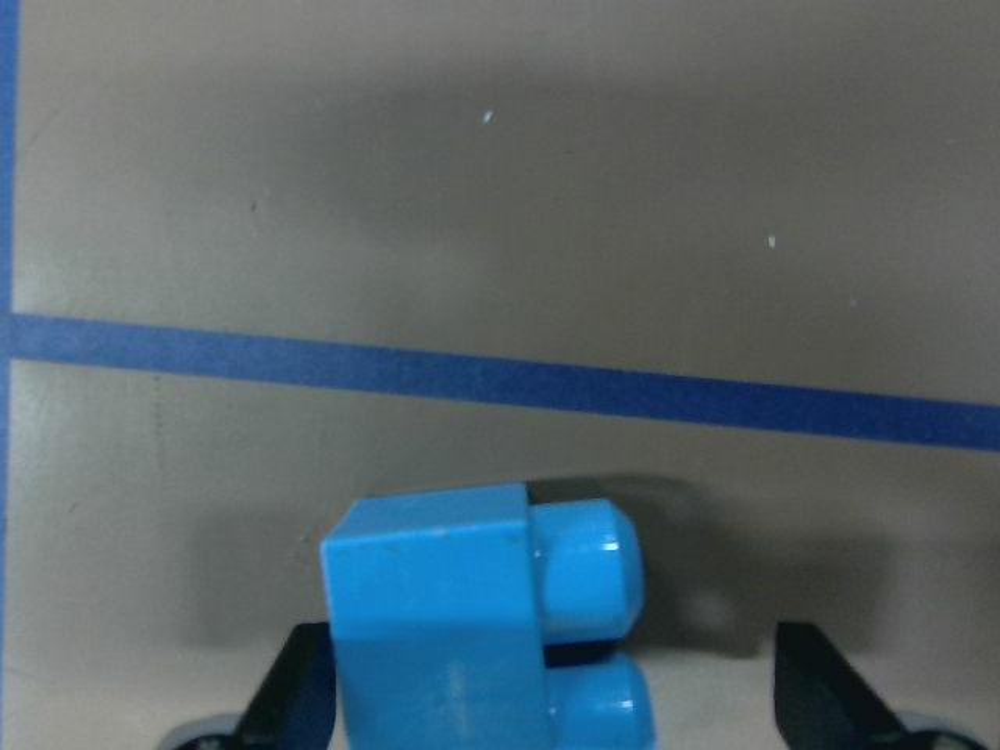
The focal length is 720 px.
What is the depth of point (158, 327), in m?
0.158
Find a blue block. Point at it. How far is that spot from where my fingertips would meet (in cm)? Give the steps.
Where the fingertips would meet: pixel (560, 637), depth ≈ 16.0 cm
Blue block: pixel (453, 586), depth ≈ 13.0 cm
Forward = object depth - fingertip depth = 13.0 - 16.0 = -3.0 cm
Right of the fingertips ≈ -2.1 cm
Down from the fingertips ≈ -2.0 cm
Straight-line distance = sqrt(forward^2 + right^2 + down^2) = sqrt((-3.0)^2 + (-2.1)^2 + (-2.0)^2) = 4.2 cm
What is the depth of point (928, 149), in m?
0.153
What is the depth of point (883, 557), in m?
0.160
